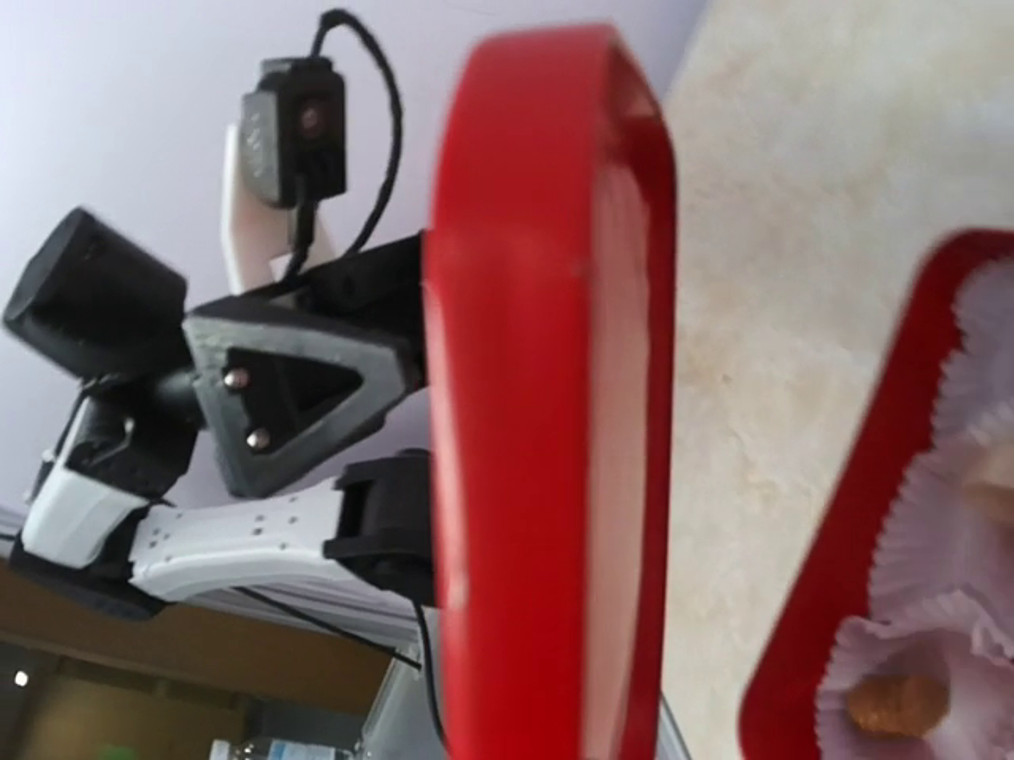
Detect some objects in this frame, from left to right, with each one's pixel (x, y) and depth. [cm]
red tray: [777, 713], 25.3 cm
brown chocolate candy: [903, 706], 24.0 cm
white paper cup: [932, 542], 25.2 cm
white paper cup: [951, 638], 23.7 cm
white paper cup: [978, 376], 24.1 cm

